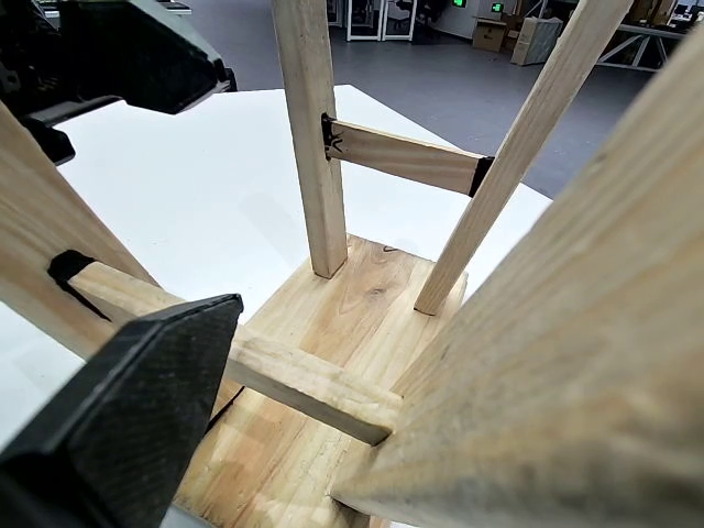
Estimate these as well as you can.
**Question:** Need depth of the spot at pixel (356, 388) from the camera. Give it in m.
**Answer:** 0.097 meters.

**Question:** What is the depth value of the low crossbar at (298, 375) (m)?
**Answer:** 0.099 meters.

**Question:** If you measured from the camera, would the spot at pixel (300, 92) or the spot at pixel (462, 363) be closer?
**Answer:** The spot at pixel (462, 363).

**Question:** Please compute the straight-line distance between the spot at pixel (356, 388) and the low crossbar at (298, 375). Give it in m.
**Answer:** 0.018 meters.

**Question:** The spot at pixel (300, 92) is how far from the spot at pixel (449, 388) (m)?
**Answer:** 0.179 meters.

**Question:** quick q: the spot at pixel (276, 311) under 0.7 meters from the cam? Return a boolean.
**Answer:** True

